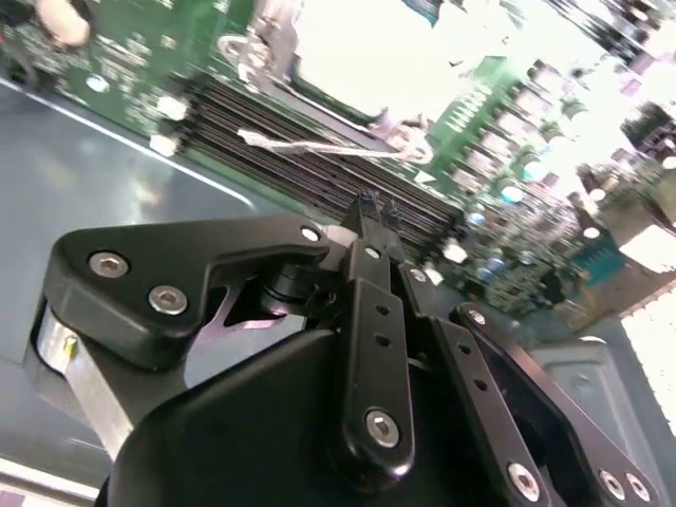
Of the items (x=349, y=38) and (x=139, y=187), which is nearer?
(x=349, y=38)

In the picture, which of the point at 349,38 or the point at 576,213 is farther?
the point at 576,213

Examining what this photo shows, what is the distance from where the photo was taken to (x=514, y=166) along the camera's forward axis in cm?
19.1

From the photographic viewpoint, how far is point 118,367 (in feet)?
0.222

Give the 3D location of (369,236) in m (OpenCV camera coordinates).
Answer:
(0.011, -0.005, 0.135)

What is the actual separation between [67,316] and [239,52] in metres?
0.141

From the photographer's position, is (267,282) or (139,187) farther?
(139,187)

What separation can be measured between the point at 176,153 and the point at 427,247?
13.7 centimetres

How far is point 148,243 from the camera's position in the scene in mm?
81

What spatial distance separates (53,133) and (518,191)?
0.697 feet

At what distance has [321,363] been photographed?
79 millimetres

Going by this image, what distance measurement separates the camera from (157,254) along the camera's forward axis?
0.079 m

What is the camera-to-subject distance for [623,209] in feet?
0.624

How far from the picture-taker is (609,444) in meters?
0.087

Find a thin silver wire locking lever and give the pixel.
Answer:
(317,148)

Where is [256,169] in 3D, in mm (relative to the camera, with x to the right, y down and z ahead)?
(-40, -41, 210)

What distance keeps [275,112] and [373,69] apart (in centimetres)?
4.9

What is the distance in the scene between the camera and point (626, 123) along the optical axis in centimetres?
17.2
